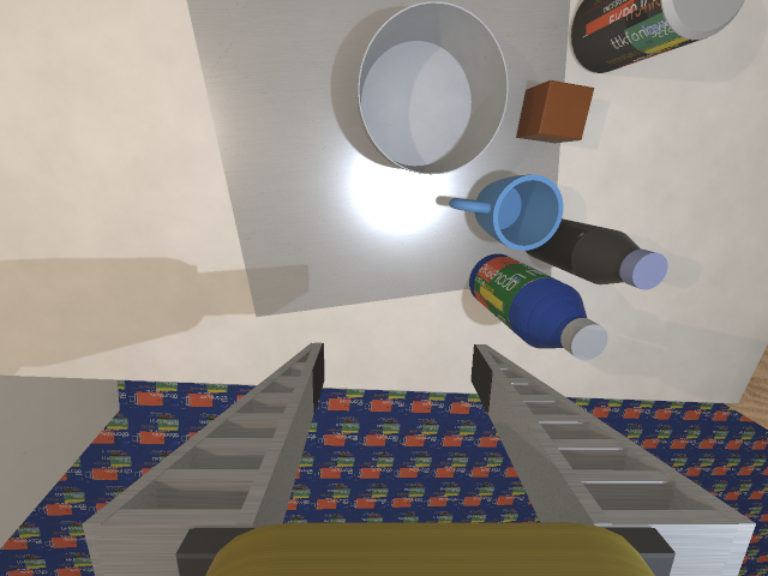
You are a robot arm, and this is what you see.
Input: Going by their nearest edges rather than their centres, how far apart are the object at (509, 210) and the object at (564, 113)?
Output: 37mm.
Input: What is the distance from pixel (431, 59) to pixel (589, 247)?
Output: 227mm.
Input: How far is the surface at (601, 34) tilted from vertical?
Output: 0 degrees.
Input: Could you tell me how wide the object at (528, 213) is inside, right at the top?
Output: 61mm.
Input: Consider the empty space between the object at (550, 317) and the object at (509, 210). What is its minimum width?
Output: 17mm.
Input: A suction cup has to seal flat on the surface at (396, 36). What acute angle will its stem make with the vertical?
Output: 81 degrees.
